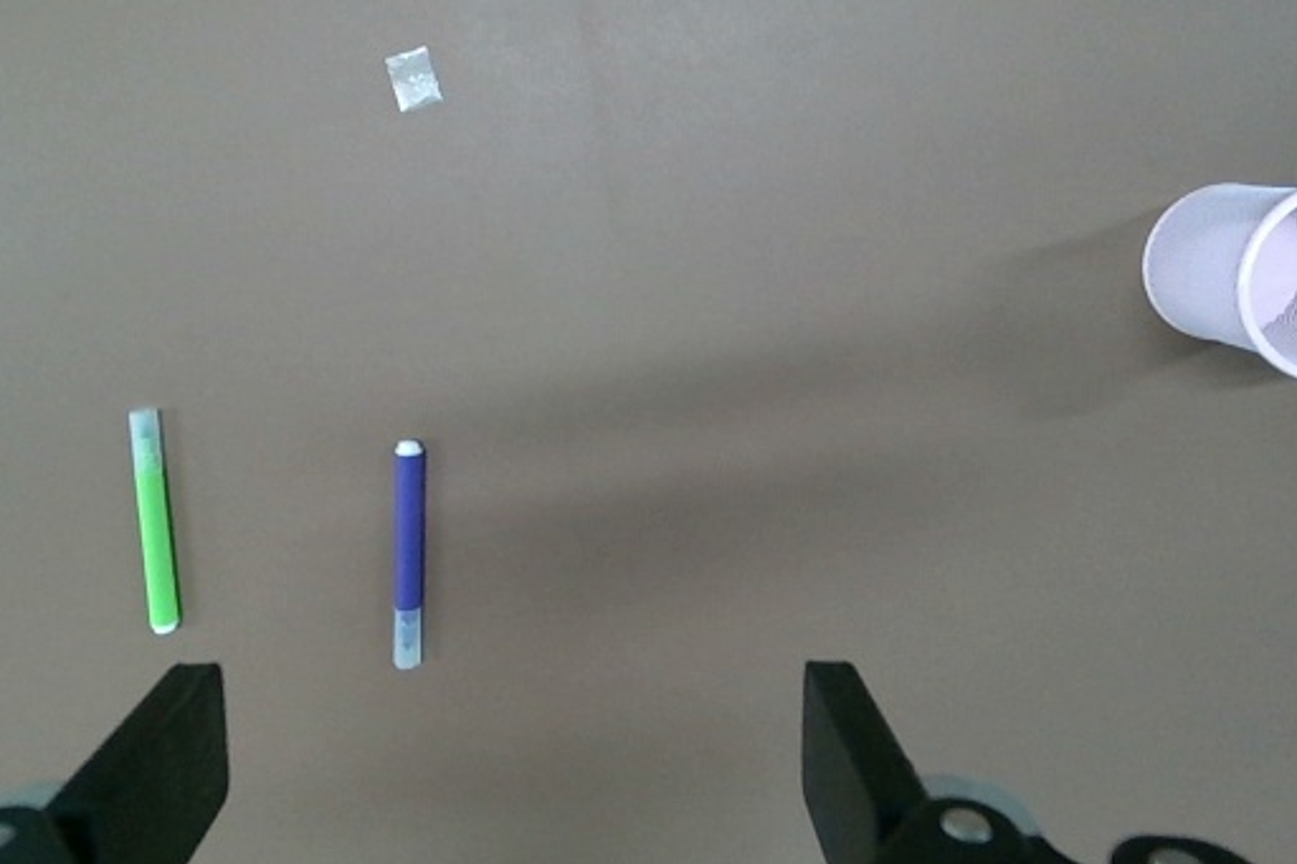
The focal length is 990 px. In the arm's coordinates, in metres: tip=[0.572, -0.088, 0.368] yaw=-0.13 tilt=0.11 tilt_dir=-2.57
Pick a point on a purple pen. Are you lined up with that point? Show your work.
Purple pen: at (409, 454)
Going straight down, the gripper lands at: (615, 320)
Offset right in the picture: about -0.115 m
Offset up in the picture: about -0.072 m
Picture right, in the arm's axes = (cos(yaw), sin(yaw)) = (cos(-0.13), sin(-0.13)) = (0.992, -0.130)
Picture up, in the arm's axes = (-sin(yaw), cos(yaw)) = (0.130, 0.992)
Move = offset right * picture right + offset up * picture up = -0.115 * (0.992, -0.130) + (-0.072) * (0.130, 0.992) = (-0.123, -0.056) m
Goal = tip + move = (0.572, -0.088) + (-0.123, -0.056) = (0.449, -0.144) m
Length of the move = sqrt((-0.123)^2 + (-0.056)^2) = 0.135 m
Lined up (within 0.02 m)? 0.135 >= 0.02, so no
